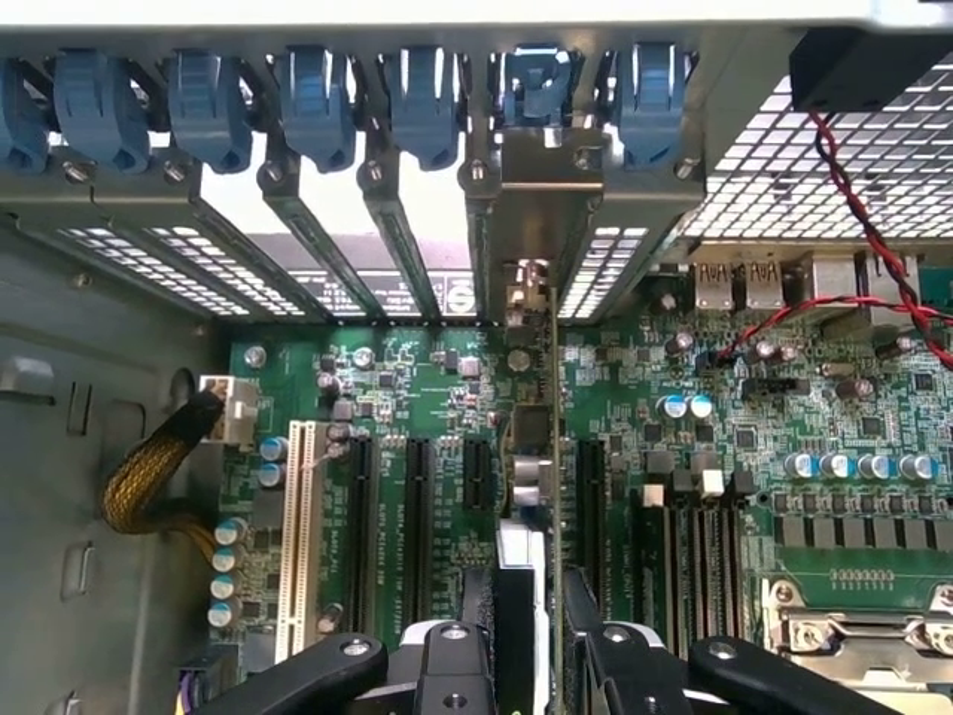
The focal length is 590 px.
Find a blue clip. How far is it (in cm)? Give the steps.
Location: (100, 115)
Edge pixels: (92, 49), (107, 165)
Apparent span = √((107 − 92)² + (165 − 49)²) = 117 px
Physical span ≈ 2.0 cm
Depth = focal length × physical span / apparent span = 590 × 2.0 / 117 = 10.1 cm
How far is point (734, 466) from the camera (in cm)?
21.3
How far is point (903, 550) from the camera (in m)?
0.20
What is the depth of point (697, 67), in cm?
10.4
